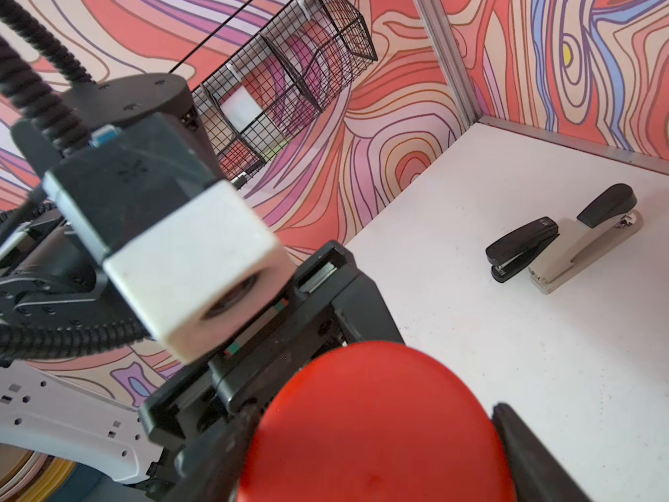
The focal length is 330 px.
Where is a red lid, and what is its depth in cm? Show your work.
Location: (378, 448)
Edges: (255, 437), (497, 437)
Apparent span = 497 - 255 = 242 px
Actual span ≈ 5.7 cm
Distance = focal length · actual span / apparent span = 330 · 5.7 / 242 = 7.8 cm
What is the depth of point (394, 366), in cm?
8.4
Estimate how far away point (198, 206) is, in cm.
7.9
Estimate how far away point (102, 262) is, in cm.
7.1
